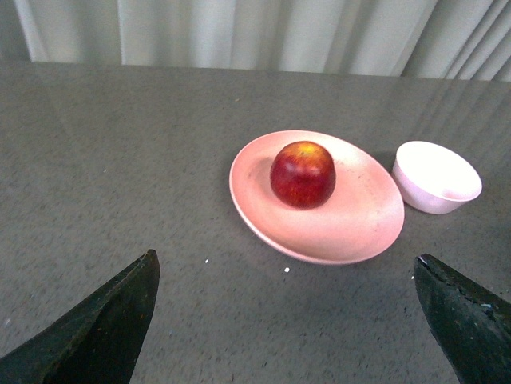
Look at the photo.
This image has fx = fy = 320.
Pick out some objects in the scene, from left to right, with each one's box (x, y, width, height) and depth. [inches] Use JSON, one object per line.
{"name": "pink oval plate", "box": [229, 130, 175, 135], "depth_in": 15.8}
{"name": "red apple", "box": [270, 141, 66, 68], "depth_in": 13.9}
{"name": "pink bowl", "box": [392, 141, 90, 73], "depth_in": 18.7}

